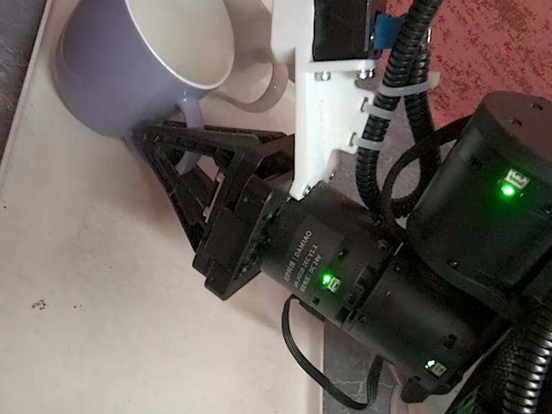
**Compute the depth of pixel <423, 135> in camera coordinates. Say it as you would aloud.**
Two hundred forty-nine millimetres.

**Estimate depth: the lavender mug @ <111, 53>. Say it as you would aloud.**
Two hundred seventy-five millimetres.

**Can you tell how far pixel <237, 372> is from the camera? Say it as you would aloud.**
Three hundred forty-six millimetres.

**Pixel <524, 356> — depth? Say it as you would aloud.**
One hundred ninety-five millimetres.

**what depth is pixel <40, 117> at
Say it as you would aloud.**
Two hundred ninety-nine millimetres.

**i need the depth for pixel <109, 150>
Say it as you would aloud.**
Three hundred twenty-eight millimetres.

